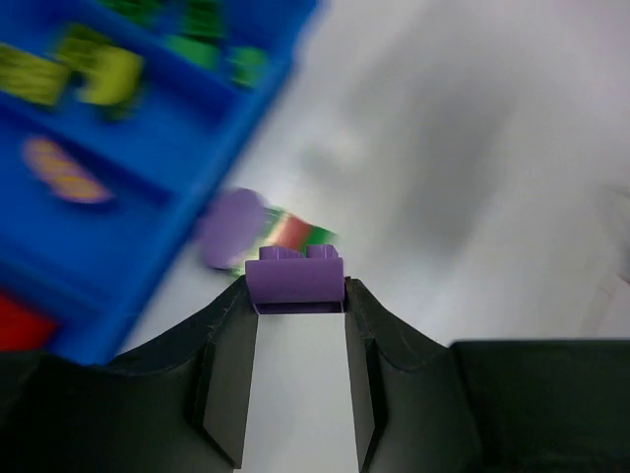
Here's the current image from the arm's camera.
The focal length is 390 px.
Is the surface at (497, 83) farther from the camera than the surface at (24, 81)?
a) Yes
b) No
a
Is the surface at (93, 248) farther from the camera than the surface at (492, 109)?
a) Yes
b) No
b
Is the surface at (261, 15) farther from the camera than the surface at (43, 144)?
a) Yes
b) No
a
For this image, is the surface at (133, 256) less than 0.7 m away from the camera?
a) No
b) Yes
b
